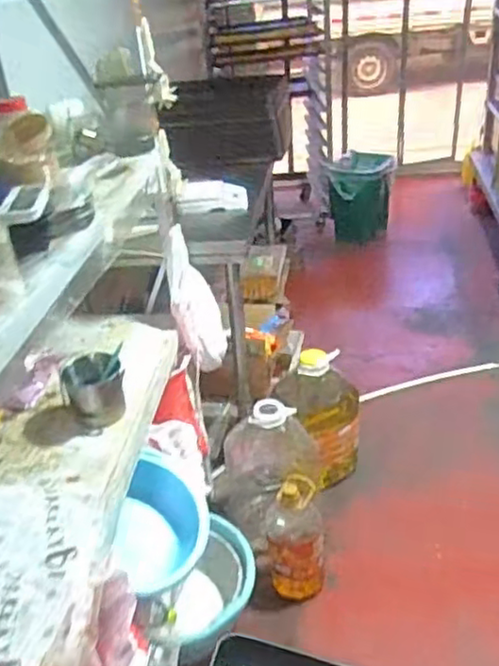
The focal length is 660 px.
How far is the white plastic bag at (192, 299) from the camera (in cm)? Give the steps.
Edges: (171, 227), (218, 368)
Physical span ≈ 40.9 cm
Apparent span = sqrt((218 - 171)^2 + (368 - 227)^2) = 149 px
Depth = focal length * physical span / apparent span = 660 * 40.9 / 149 = 181.2 cm
